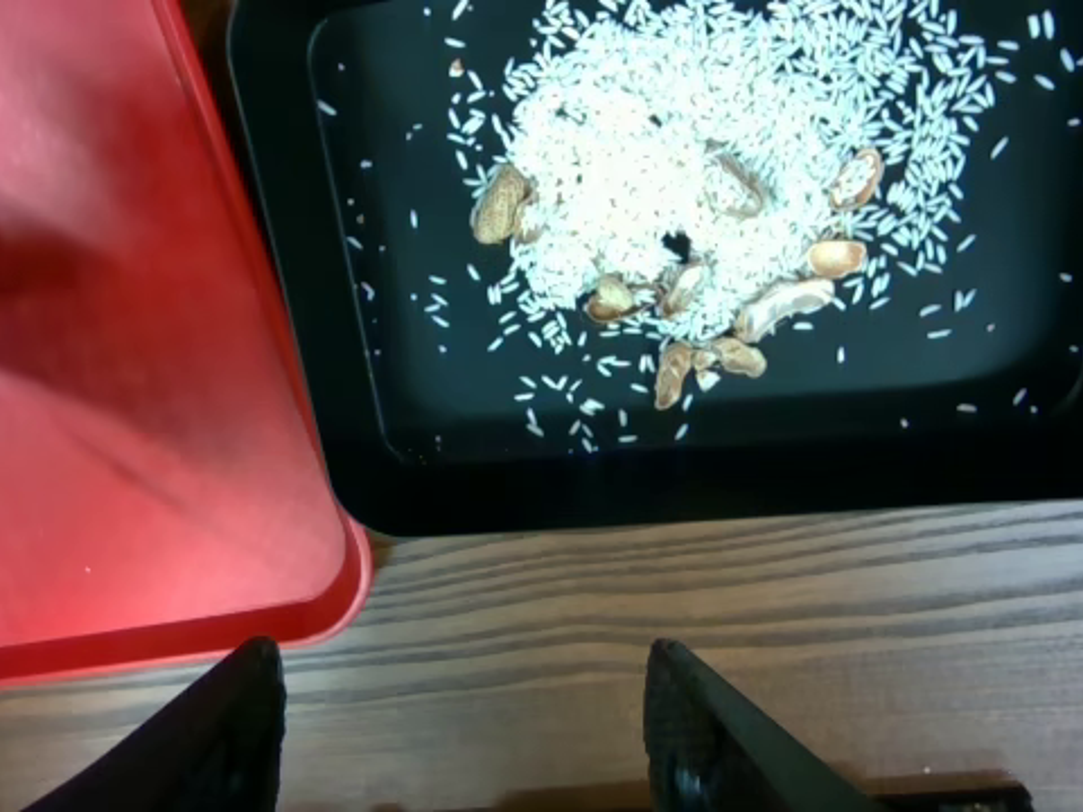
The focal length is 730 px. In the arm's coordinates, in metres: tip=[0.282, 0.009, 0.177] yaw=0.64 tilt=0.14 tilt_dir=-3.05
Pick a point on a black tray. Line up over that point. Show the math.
Black tray: pixel (802, 447)
Spot straight below the gripper: (524, 326)
Error right in the image ~ 0.103 m
Error up in the image ~ -0.041 m
Image right, in the arm's axes = (cos(yaw), sin(yaw)) = (cos(0.64), sin(0.64)) = (0.802, 0.597)
Image up, in the arm's axes = (-sin(yaw), cos(yaw)) = (-0.597, 0.802)
Move = error right * image right + error up * image up = 0.103 * (0.802, 0.597) + (-0.041) * (-0.597, 0.802) = (0.107, 0.029) m
New position = tip + move = (0.282, 0.009) + (0.107, 0.029) = (0.389, 0.038) m
Length of the move = sqrt(0.107**2 + 0.029**2) = 0.111 m
Lined up to begin with (within 0.02 m)? 0.111 >= 0.02, so no
